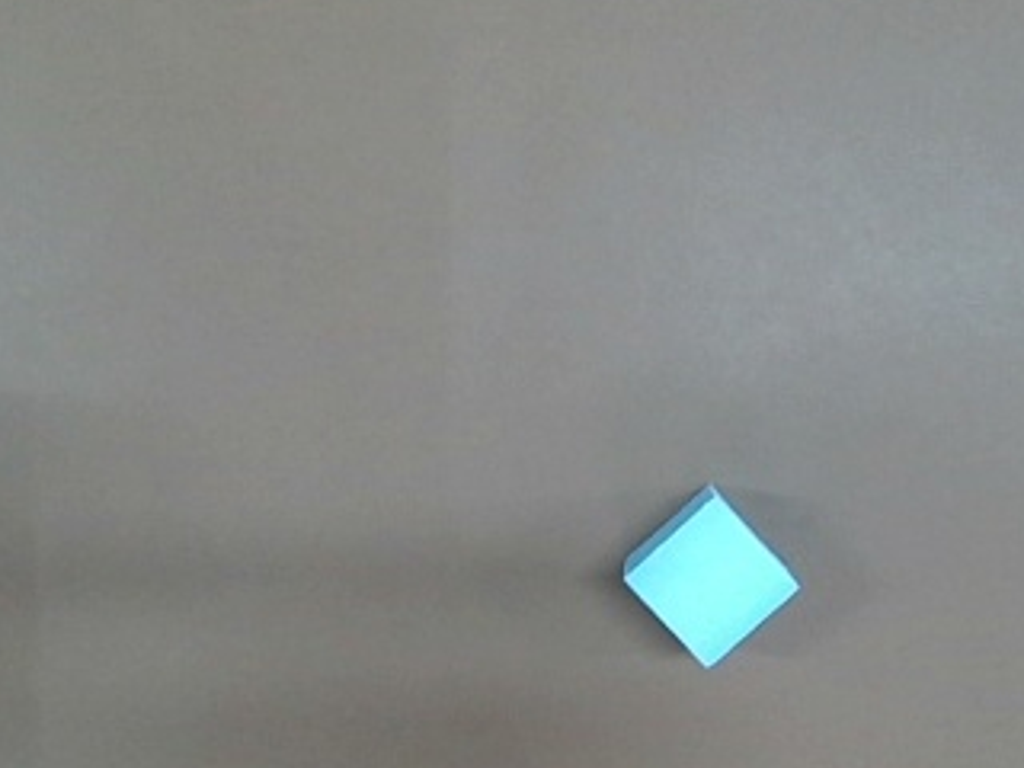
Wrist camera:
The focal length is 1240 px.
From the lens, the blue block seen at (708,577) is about 591 mm away.
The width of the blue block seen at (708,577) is 61 mm.
